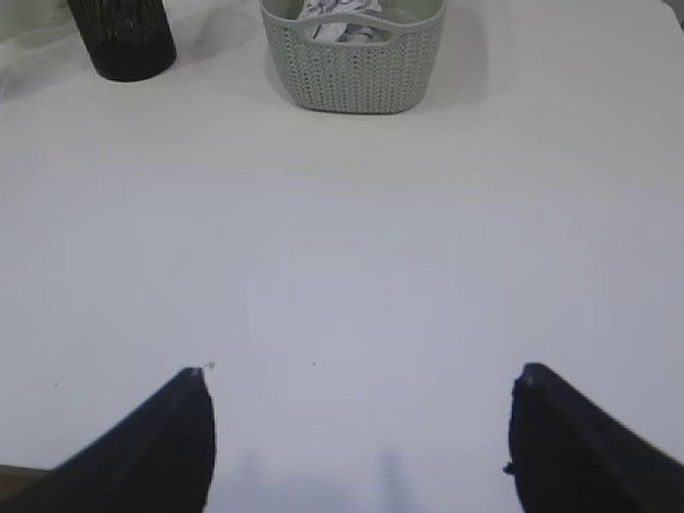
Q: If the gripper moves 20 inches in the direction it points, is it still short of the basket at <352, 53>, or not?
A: No
